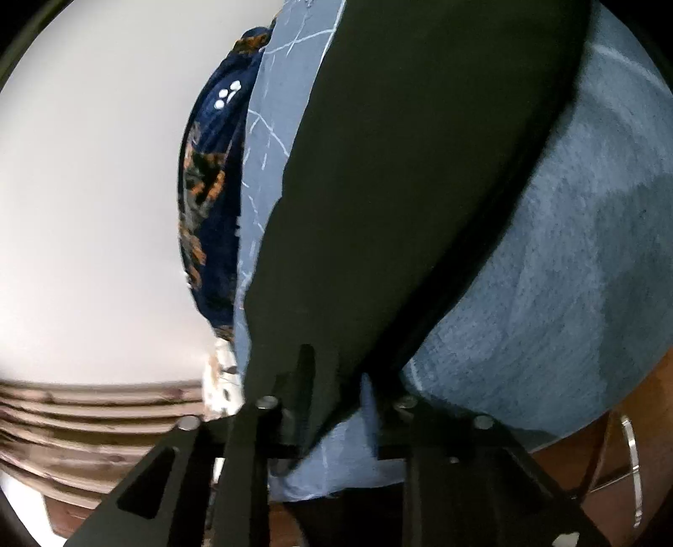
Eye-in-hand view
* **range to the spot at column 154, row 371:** 100.4 centimeters.
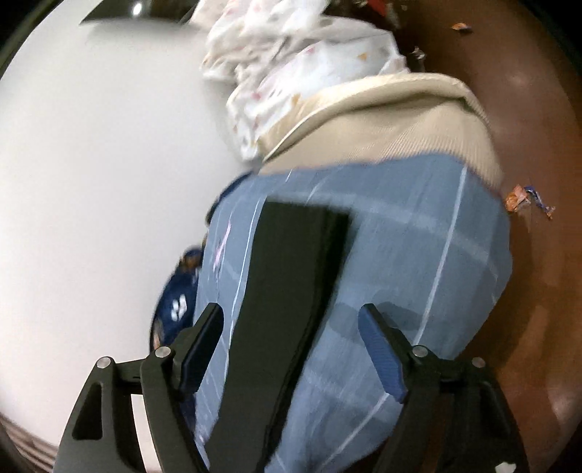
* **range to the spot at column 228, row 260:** 39.3 centimeters.
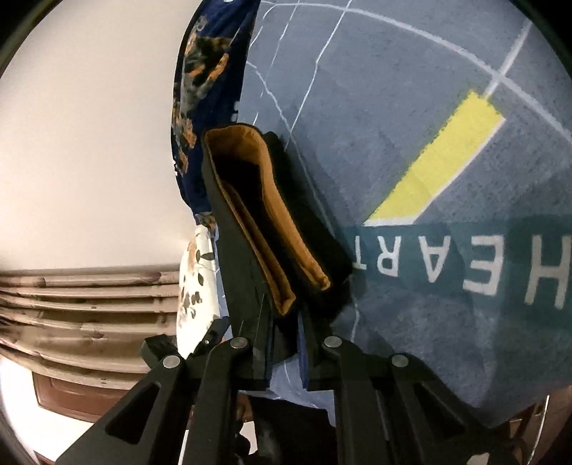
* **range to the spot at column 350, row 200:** 11.4 centimeters.
